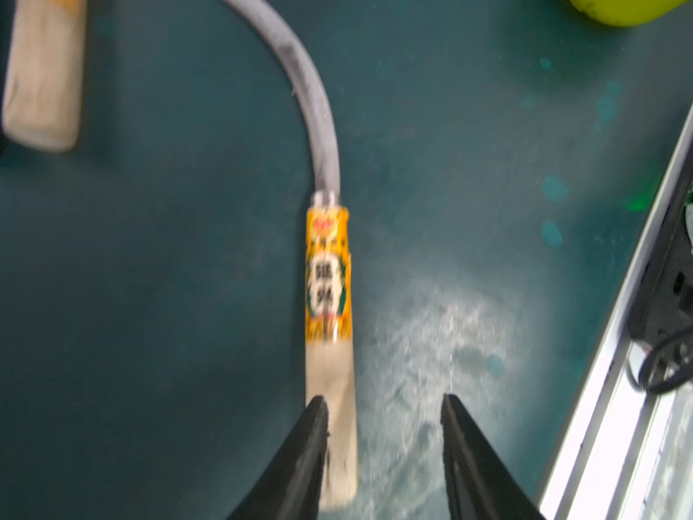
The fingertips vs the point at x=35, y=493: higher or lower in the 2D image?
Higher.
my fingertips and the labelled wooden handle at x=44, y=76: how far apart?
20.0 cm.
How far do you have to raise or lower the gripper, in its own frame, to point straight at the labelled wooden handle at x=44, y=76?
Up: 9.5 cm.
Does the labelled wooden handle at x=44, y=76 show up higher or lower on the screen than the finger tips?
Higher.
